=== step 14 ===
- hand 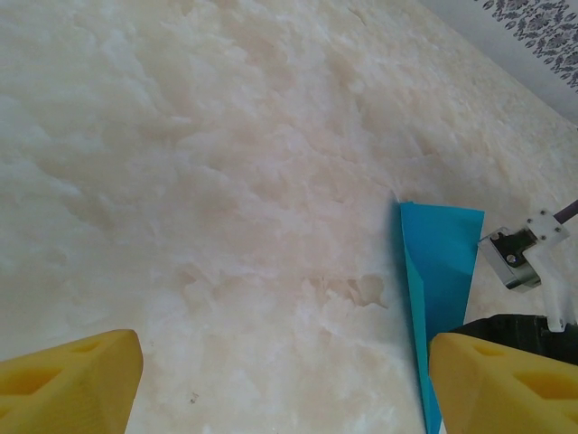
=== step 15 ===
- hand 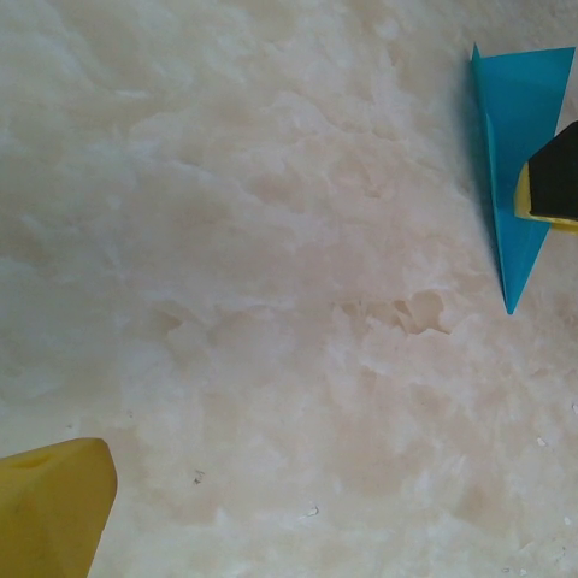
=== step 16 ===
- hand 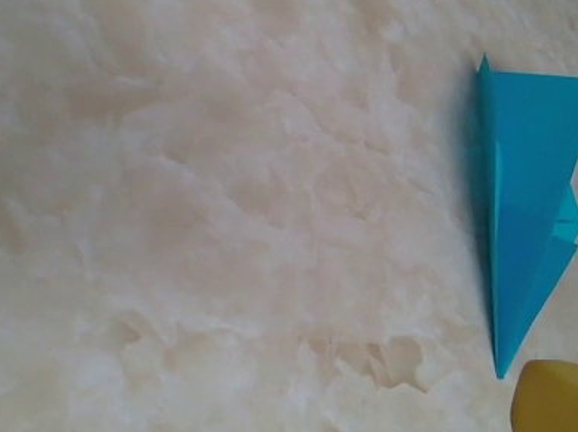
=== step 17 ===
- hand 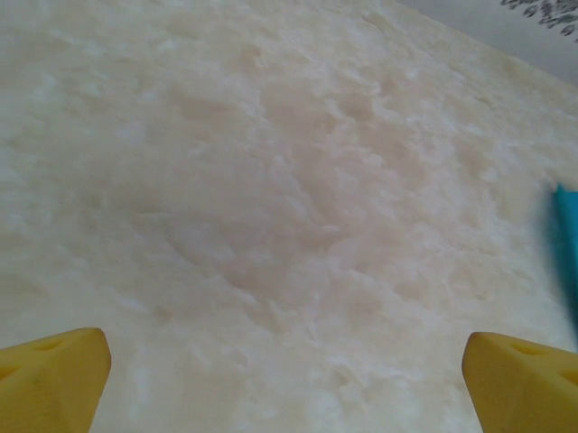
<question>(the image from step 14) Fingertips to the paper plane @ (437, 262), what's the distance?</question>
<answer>I'd put it at 24.5 cm.</answer>
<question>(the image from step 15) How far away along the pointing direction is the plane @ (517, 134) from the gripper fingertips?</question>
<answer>29.7 cm from the fingertips.</answer>
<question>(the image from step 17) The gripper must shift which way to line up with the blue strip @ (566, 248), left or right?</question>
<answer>It's right for the blue strip @ (566, 248).</answer>
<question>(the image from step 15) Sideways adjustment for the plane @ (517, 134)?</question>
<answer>Close to 12.3 cm right.</answer>
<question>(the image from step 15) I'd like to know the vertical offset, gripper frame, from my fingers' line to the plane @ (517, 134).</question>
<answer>Move 2.4 cm up.</answer>
